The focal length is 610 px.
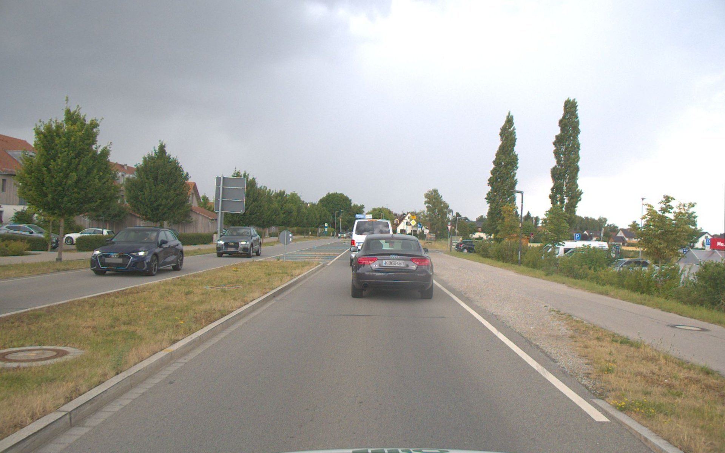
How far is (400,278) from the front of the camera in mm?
12509

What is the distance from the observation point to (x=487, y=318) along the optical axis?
35.2 feet

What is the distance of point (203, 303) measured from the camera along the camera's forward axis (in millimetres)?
11287

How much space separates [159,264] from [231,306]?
9.34 m

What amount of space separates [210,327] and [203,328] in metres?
0.14

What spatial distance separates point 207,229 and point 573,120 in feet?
150

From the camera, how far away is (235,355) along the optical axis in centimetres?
722

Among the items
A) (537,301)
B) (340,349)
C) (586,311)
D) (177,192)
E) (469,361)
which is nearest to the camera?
(469,361)

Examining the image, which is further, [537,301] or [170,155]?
[170,155]

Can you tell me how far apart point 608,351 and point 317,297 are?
6.94 meters

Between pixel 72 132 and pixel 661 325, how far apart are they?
25.1 metres

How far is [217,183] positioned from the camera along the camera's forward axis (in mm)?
51182

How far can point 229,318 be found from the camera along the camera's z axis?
9493mm

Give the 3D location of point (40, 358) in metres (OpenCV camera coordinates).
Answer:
(-3.57, 1.41, 6.65)

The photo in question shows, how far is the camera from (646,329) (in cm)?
1089

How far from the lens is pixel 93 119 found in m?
28.2

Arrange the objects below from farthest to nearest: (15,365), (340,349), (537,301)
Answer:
(537,301)
(340,349)
(15,365)

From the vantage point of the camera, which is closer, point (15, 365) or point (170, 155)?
point (15, 365)

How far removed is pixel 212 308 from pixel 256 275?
26.4 feet

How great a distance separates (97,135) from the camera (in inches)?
1129

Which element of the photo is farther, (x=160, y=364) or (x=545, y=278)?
(x=545, y=278)

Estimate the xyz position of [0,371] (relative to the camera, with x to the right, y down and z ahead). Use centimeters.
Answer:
(-362, 139, 600)

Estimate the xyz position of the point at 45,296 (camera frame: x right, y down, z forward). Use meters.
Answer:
(-6.88, 1.50, 12.99)
